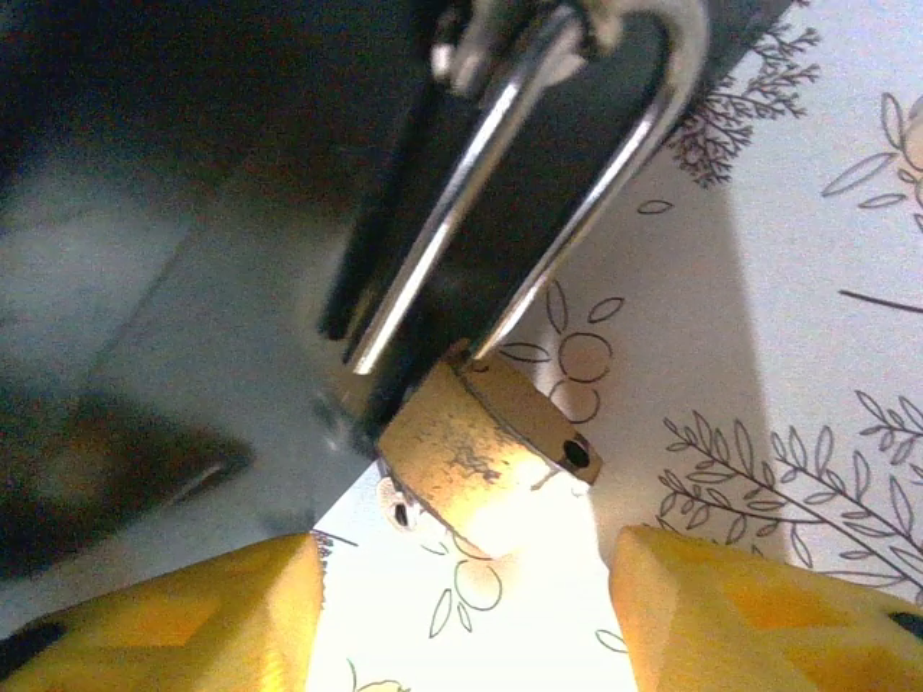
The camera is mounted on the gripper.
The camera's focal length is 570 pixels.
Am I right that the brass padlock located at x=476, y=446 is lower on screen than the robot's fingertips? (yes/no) No.
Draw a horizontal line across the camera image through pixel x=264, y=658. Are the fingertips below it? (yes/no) No.
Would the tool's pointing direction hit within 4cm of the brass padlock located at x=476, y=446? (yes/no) Yes.
